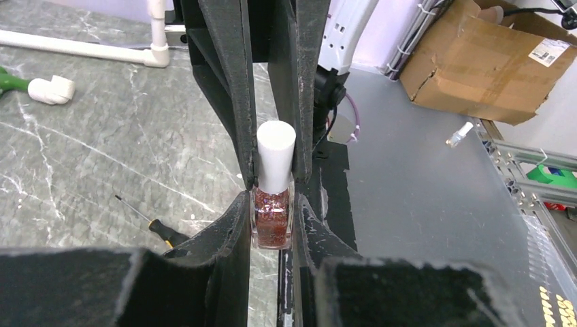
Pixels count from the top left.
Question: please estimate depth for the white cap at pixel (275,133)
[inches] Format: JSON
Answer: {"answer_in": 4.5}

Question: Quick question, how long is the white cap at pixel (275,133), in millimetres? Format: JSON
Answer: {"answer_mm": 32}

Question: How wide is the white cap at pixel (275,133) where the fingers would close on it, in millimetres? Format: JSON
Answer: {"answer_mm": 13}

